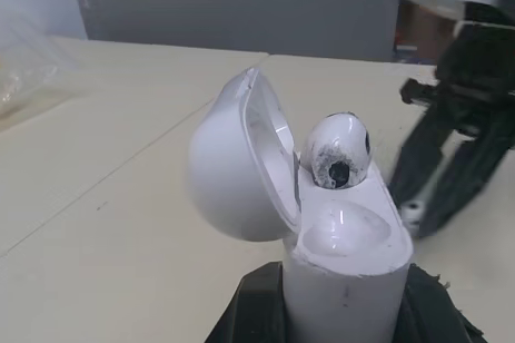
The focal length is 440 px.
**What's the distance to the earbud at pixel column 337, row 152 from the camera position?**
roughly 7.7 centimetres

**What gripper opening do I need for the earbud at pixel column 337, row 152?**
roughly 1.2 centimetres

